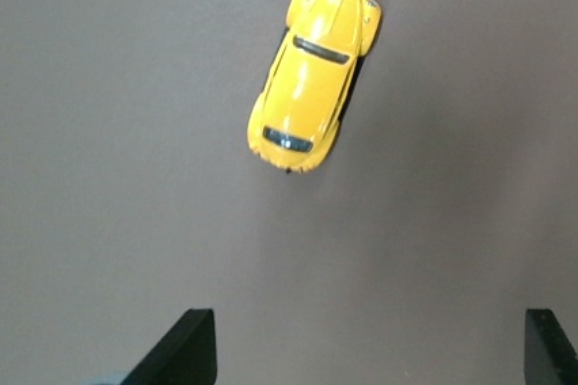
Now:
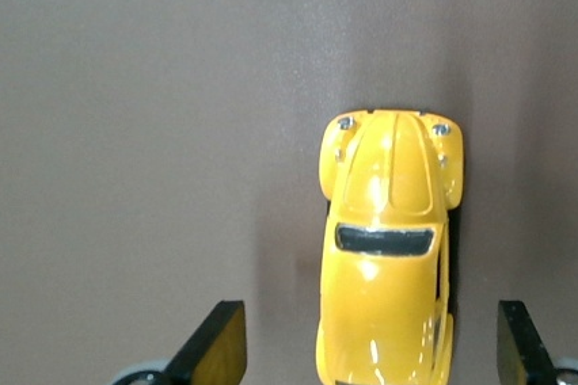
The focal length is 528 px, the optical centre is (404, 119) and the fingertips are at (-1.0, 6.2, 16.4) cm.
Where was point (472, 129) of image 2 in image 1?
[387, 12]
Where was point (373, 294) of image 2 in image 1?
[304, 76]
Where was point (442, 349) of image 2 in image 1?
[329, 136]
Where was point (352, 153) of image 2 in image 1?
out of view
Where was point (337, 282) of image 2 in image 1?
[284, 64]
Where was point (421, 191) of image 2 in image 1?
[349, 33]
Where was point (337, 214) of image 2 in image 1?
[296, 30]
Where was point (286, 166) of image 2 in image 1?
out of view
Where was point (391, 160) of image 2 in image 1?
[337, 10]
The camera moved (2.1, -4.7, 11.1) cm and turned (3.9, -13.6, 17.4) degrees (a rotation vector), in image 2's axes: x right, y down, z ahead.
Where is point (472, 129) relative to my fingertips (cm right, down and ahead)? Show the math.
In image 1: (387, 12)
Lens distortion: small
With the camera's turn undone = (387, 12) rotated by (-3.9, 13.6, -17.4) degrees = (485, 38)
Shift in y = 38 − 129 = -91 px
Pixels from centre = 38 − 119 = -81 px
Depth = (focal length × move down − pixels from centre × move ahead) ÷ shift = (528 × (-4.7) − (-81) × 11.1) ÷ (-91) = (-2481.6 − (-899.1)) ÷ (-91) = -1582.5 ÷ (-91) = 17.4 cm
Right of the camera = (x − centre x) × depth ÷ focal length = (472 − 404) × 17.4 ÷ 528 = 2.2 cm
Down from the camera = (y − centre y) × depth ÷ focal length = (129 − 119) × 17.4 ÷ 528 = 0.3 cm
Offset = (right, down, depth) − fingertips = (2.2, 0.3, 17.4) − (-1.0, 6.2, 16.4) = (3.2, -5.9, 1.0) cm
Between the fingers? no
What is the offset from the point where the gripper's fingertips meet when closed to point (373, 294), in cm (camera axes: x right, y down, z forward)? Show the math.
In image 1: (304, 76)
Lens distortion: small
With the camera's turn undone = (304, 76) rotated by (-3.9, 13.6, -17.4) degrees = (426, 125)
Shift in y = 125 − 294 = -169 px
Pixels from centre = 125 − 119 = 6 px
Depth = (focal length × move down − pixels from centre × move ahead) ÷ shift = (528 × (-4.7) − 6 × 11.1) ÷ (-169) = (-2481.6 − 66.6) ÷ (-169) = -2548.2 ÷ (-169) = 15.1 cm
Right of the camera = (x − centre x) × depth ÷ focal length = (373 − 404) × 15.1 ÷ 528 = -0.9 cm
Down from the camera = (y − centre y) × depth ÷ focal length = (294 − 119) × 15.1 ÷ 528 = 5.0 cm
Offset = (right, down, depth) − fingertips = (-0.9, 5.0, 15.1) − (-1.0, 6.2, 16.4) = (0.1, -1.2, -1.3) cm
Between the fingers? maybe
